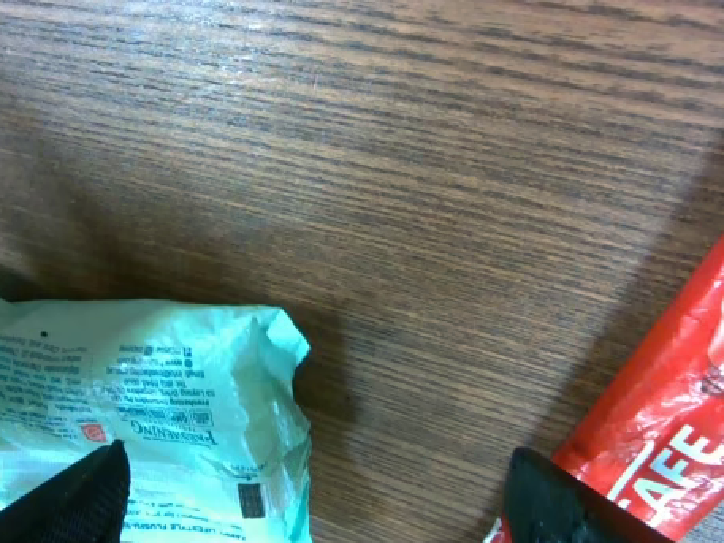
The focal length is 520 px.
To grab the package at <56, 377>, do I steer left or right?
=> I'd say left.
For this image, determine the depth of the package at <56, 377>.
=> I'd estimate 121 mm.
